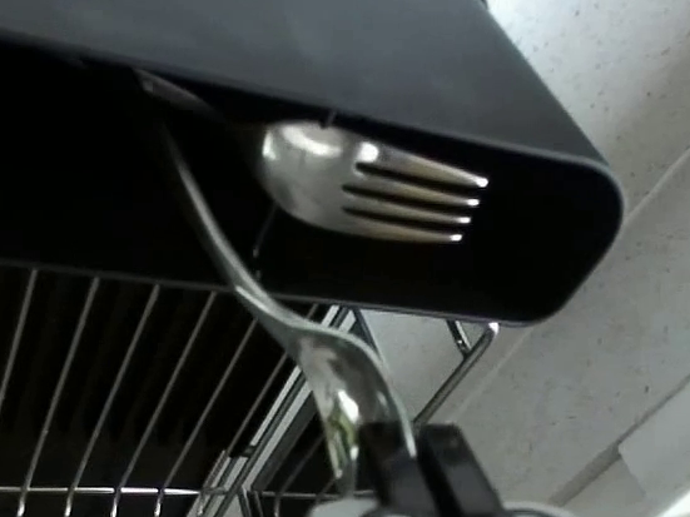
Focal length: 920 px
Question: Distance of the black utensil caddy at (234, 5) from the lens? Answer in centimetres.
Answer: Looks like 22.7 cm.

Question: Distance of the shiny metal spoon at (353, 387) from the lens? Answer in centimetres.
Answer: Looks like 16.3 cm.

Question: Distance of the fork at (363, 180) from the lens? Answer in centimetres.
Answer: Looks like 22.0 cm.

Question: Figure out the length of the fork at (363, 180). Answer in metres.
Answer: Roughly 0.059 m.

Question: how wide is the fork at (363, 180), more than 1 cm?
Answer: yep

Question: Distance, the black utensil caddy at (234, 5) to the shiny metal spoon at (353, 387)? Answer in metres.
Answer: That's roughly 0.115 m.

